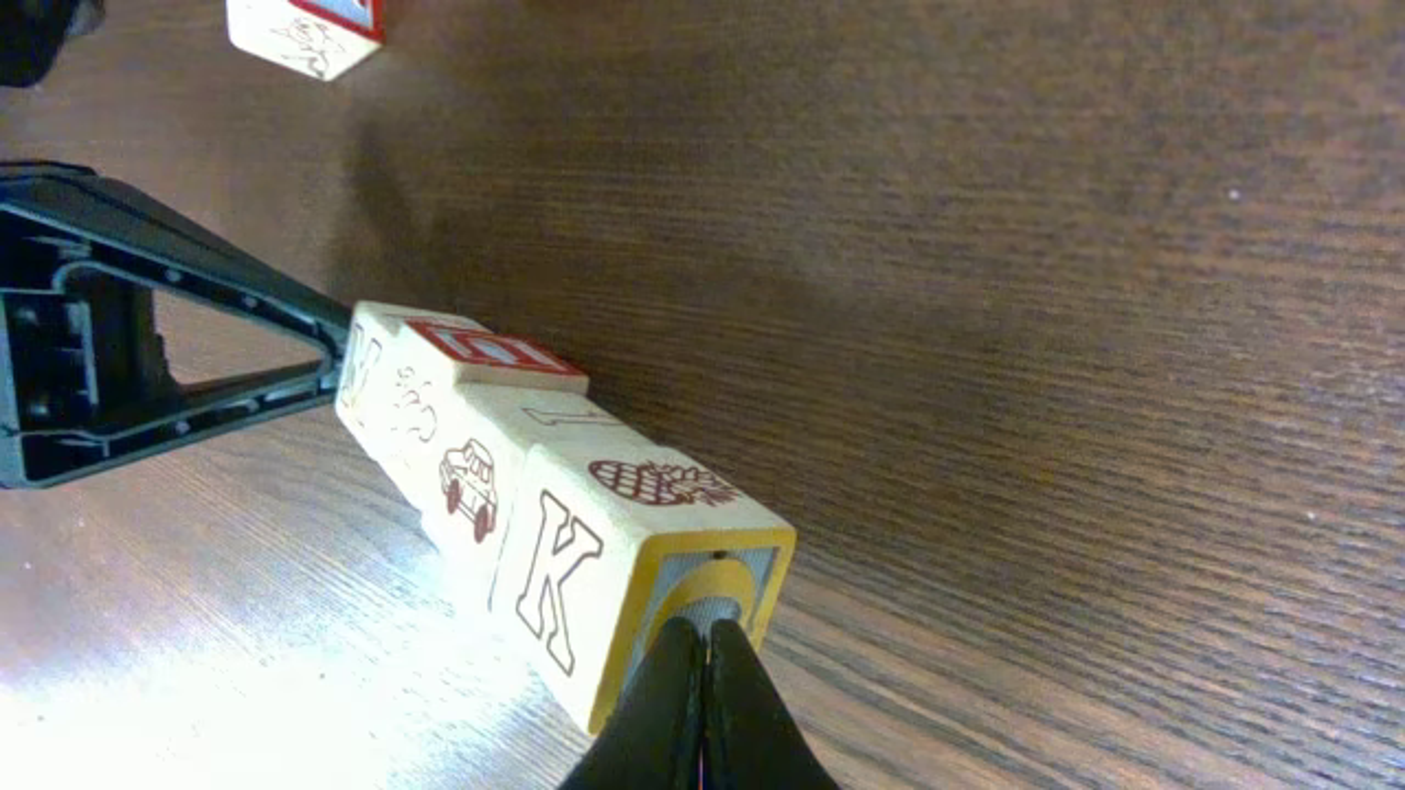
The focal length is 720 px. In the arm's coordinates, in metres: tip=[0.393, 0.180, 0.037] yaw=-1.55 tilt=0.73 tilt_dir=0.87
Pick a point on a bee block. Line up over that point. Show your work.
Bee block: at (642, 545)
Going straight down, the gripper lands at: (836, 584)
Offset right in the picture ~ -0.004 m
Offset up in the picture ~ 0.015 m
Picture right, in the arm's axes = (cos(yaw), sin(yaw)) = (cos(-1.55), sin(-1.55)) = (0.021, -1.000)
Picture up, in the arm's axes = (-sin(yaw), cos(yaw)) = (1.000, 0.021)
Move = offset right * picture right + offset up * picture up = -0.004 * (0.021, -1.000) + 0.015 * (1.000, 0.021) = (0.015, 0.004) m
Target = tip + move = (0.393, 0.180) + (0.015, 0.004) = (0.408, 0.184) m
Length of the move = sqrt(0.015**2 + 0.004**2) = 0.016 m
Lined up already (within 0.02 m)? 0.016 < 0.02, so yes
